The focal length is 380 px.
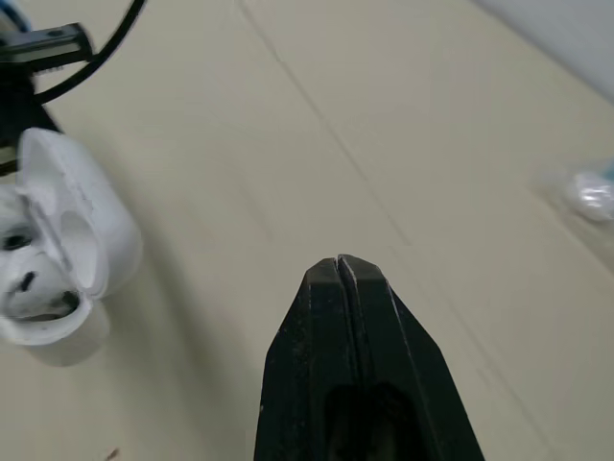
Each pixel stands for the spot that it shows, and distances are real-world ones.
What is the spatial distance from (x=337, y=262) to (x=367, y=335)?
0.03 metres

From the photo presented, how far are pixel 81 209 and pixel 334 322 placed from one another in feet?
0.23

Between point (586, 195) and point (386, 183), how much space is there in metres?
0.20

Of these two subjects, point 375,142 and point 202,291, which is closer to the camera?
point 202,291

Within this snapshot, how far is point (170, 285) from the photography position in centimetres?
25.3

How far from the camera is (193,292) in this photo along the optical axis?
252 millimetres

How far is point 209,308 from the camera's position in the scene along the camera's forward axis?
248 mm

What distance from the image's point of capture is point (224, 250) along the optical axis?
275mm

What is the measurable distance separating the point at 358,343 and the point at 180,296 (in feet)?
0.69

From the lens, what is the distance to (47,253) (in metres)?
0.10

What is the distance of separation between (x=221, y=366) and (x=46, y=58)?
0.18m

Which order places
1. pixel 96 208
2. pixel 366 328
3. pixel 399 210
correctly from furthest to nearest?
pixel 399 210 → pixel 96 208 → pixel 366 328

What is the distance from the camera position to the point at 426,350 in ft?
0.21

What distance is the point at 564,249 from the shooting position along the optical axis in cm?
33.2

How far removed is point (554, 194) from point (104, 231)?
0.41 meters

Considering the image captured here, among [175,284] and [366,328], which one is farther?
[175,284]

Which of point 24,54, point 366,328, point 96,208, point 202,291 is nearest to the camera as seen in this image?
point 366,328

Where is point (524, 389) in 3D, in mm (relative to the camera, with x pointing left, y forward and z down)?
(-144, 247, 105)

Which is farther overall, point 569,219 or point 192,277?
point 569,219

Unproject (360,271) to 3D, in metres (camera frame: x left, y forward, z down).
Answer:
(-0.011, 0.080, 0.008)

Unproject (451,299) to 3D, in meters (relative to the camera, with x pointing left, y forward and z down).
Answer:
(-0.107, 0.280, 0.050)

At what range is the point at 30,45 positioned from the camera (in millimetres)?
143

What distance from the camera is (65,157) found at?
10.1cm
